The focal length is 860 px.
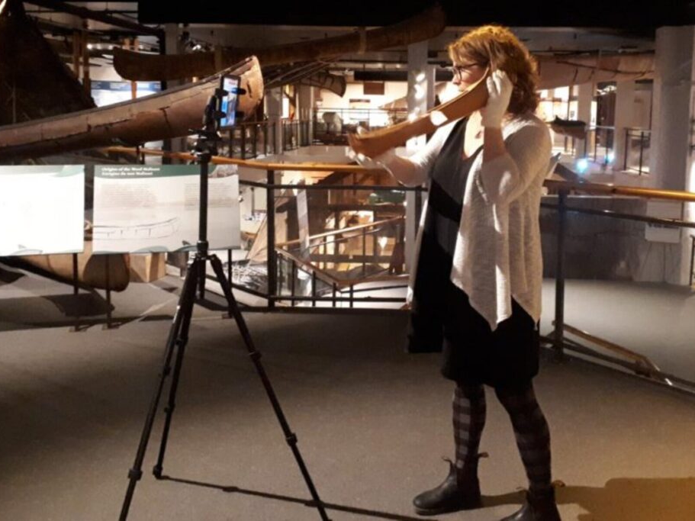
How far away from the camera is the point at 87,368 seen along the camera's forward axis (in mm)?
3942

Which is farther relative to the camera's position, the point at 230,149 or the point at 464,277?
the point at 230,149

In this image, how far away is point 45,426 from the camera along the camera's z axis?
3.26 metres

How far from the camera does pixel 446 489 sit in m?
2.58

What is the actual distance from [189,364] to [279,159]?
1489cm

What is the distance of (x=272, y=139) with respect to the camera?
63.9 ft

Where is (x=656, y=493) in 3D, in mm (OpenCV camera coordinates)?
(975, 737, 2735)

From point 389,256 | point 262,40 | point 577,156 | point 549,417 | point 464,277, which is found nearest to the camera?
point 464,277

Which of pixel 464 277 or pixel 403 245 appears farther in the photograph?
pixel 403 245

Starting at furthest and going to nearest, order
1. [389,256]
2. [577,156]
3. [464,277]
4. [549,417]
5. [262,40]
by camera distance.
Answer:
[577,156] > [262,40] > [389,256] > [549,417] > [464,277]

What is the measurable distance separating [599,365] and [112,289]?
2992 mm

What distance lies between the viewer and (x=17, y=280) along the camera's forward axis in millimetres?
5796

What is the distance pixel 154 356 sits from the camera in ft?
13.5

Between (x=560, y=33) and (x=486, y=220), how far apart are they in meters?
10.0

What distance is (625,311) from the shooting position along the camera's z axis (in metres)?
6.79

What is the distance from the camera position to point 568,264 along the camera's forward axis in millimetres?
9882

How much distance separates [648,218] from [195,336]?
7.53 ft

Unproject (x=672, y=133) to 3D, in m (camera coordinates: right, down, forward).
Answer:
(3.81, -1.49, 10.17)

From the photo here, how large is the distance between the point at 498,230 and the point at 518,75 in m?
0.39

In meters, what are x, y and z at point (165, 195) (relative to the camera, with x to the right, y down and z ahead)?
(-0.93, -0.33, 4.38)

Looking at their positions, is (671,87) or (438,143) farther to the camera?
(671,87)

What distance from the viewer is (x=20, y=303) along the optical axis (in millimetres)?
5171

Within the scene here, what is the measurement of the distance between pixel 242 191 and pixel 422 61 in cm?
313
